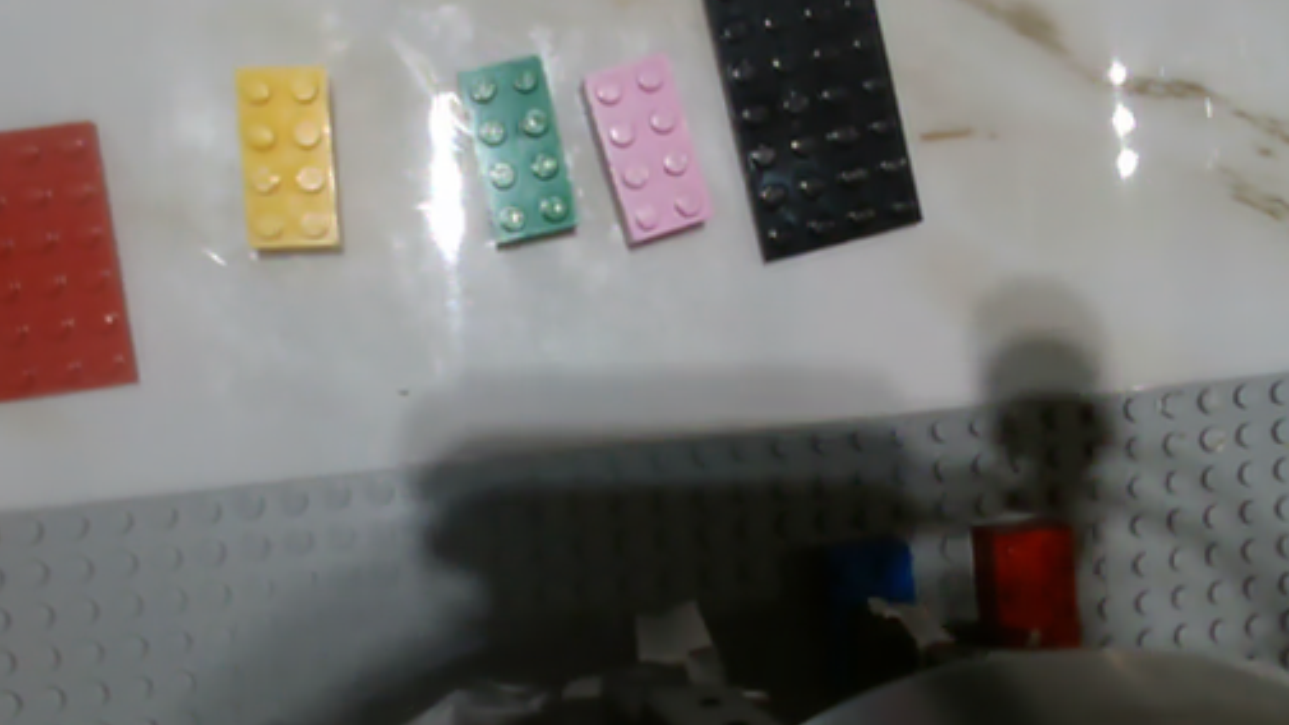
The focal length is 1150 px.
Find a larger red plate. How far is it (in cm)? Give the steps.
Location: (26, 264)
Edge pixels: (3, 132), (48, 394)
Size in the image = sqrt((48 - 3)**2 + (394 - 132)**2) = 266 px
Physical size ~ 4.8 cm
Distance = focal length * physical size / size in the image = 1150 * 4.8 / 266 = 20.8 cm
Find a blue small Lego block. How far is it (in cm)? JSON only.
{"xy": [869, 573], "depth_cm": 22.2}
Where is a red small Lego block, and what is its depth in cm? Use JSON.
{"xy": [1022, 573], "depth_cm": 22.5}
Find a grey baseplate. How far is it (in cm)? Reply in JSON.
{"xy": [52, 657], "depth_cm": 21.6}
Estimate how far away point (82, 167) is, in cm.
21.1
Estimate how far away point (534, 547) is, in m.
0.23
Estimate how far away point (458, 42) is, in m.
0.22
